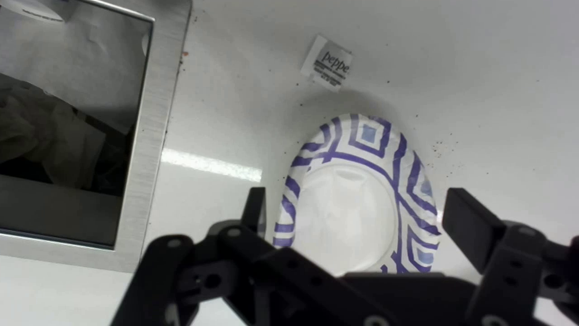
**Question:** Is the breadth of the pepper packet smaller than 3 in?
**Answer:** yes

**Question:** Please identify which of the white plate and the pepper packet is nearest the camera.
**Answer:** the pepper packet

